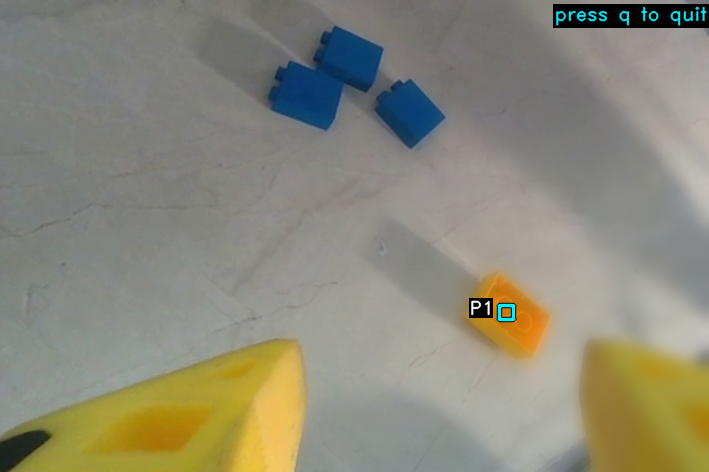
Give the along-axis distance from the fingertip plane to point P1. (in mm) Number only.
218
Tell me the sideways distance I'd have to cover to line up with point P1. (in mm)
right by 43
